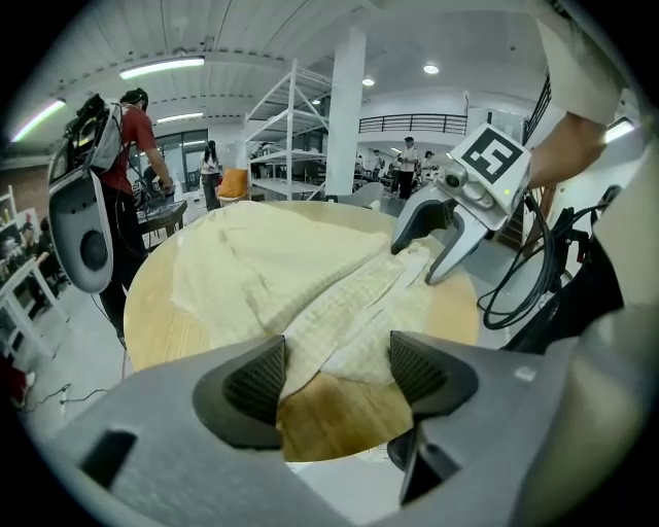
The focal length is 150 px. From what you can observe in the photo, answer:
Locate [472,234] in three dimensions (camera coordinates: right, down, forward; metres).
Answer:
(0.156, -0.029, 0.142)

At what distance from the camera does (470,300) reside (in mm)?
157

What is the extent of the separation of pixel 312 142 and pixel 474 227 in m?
7.978

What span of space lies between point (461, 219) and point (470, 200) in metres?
0.026

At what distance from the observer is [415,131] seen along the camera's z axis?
204.40 inches

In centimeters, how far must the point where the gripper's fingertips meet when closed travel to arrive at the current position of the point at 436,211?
20.0

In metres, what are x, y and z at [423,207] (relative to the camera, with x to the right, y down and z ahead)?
(0.123, -0.072, 0.193)

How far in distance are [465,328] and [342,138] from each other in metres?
1.887

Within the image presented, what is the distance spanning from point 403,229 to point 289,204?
410 millimetres

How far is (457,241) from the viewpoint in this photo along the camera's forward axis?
152mm

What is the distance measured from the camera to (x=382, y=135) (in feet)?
20.738

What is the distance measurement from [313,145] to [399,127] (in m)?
4.080

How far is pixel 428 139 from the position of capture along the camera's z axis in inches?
195.39

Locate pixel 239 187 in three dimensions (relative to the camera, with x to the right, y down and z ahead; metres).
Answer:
(-1.455, -1.094, 2.029)

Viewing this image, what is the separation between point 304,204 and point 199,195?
244.57 inches

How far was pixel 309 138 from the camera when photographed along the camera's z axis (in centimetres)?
581.7

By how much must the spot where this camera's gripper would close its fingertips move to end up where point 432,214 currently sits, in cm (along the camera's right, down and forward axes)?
(13.5, -11.9, 9.0)

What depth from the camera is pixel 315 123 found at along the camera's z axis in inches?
60.98

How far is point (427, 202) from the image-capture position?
18.7 centimetres

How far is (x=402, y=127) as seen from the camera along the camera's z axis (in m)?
5.486
